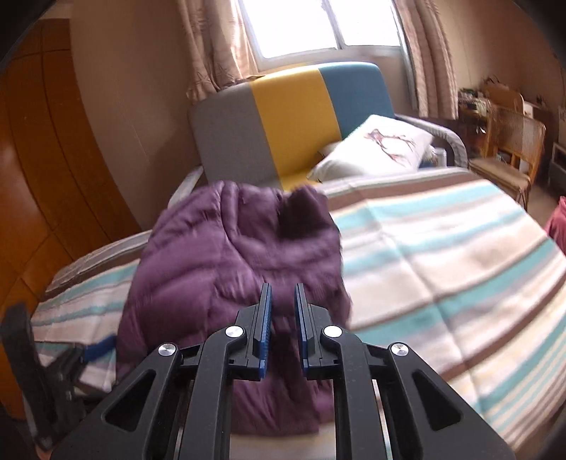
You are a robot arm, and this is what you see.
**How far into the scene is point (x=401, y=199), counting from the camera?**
about 14 inches

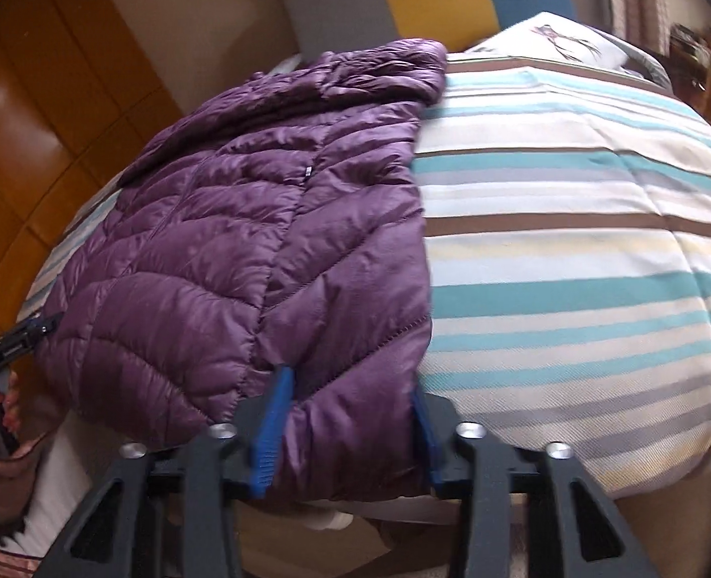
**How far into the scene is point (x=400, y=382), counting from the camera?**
about 4 inches

